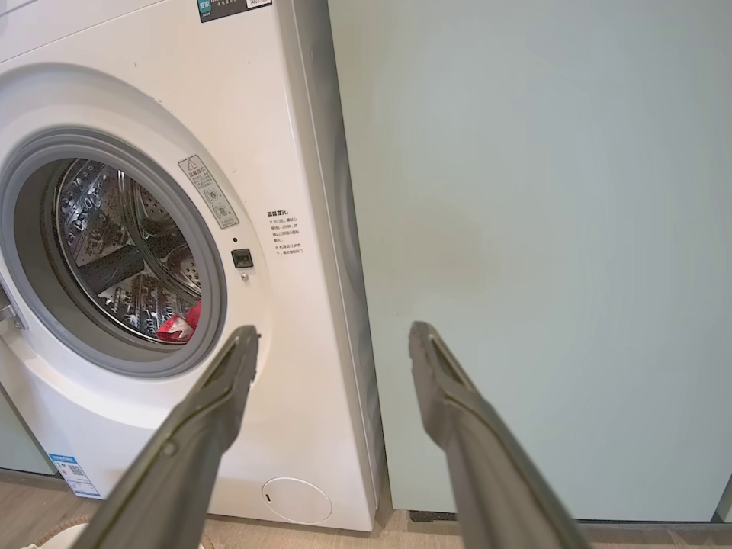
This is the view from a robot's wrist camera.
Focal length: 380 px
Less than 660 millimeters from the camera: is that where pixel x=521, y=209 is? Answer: yes
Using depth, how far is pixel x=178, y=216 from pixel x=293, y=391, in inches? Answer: 10.1 inches
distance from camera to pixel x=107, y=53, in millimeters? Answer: 323 millimeters
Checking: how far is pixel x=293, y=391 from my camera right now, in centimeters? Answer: 46.7 centimeters
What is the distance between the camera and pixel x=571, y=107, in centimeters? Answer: 32.2 centimeters
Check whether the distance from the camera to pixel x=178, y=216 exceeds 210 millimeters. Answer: yes
